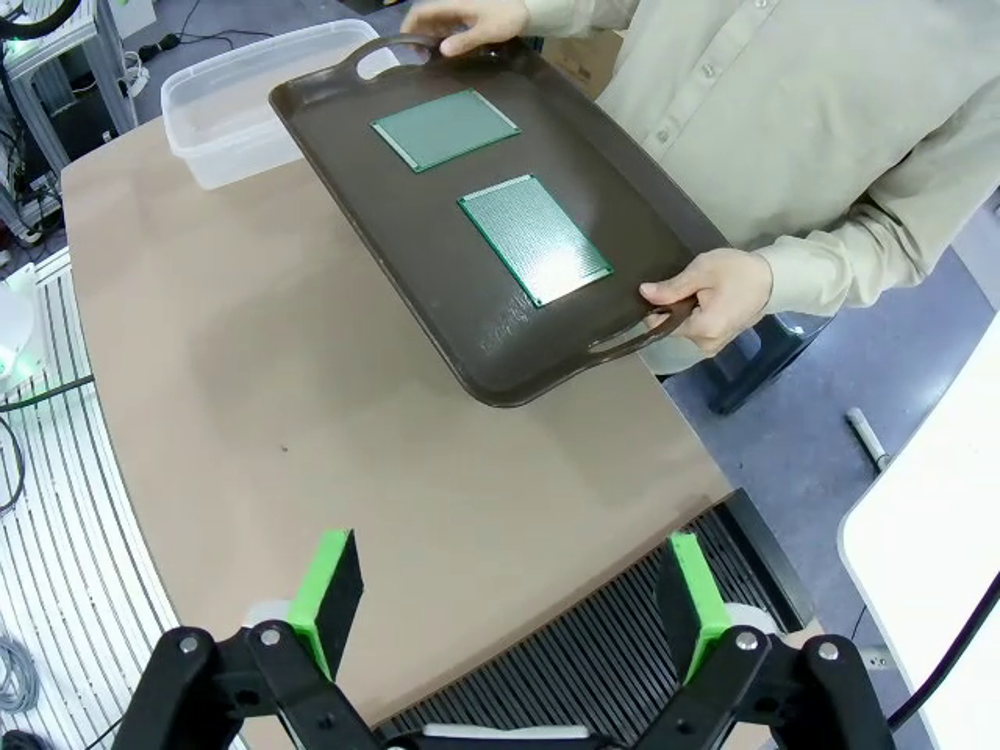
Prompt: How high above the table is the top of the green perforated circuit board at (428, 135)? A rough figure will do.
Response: ~20 centimeters.

